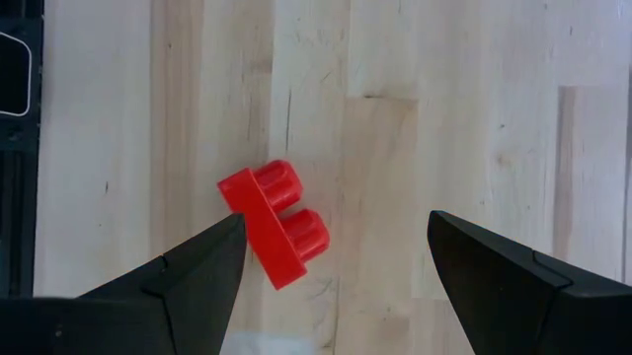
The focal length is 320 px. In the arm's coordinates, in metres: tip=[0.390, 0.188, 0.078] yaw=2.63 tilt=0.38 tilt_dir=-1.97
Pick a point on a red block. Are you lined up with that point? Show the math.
Red block: pixel (288, 240)
Going straight down, the gripper lands at: (337, 208)
Gap right in the picture ≈ -0.025 m
Gap up in the picture ≈ -0.013 m
Picture right, in the arm's axes = (cos(yaw), sin(yaw)) = (cos(2.63), sin(2.63)) = (-0.872, 0.490)
Picture up, in the arm's axes = (-sin(yaw), cos(yaw)) = (-0.490, -0.872)
Move = gap right · picture right + gap up · picture up = -0.025 · (-0.872, 0.490) + (-0.013) · (-0.490, -0.872) = (0.028, -0.001) m
New position = tip + move = (0.390, 0.188) + (0.028, -0.001) = (0.418, 0.187) m
Distance to move = √(0.028² + (-0.001)²) = 0.028 m
Lined up (within 0.02 m)? 0.028 ≥ 0.02, so no
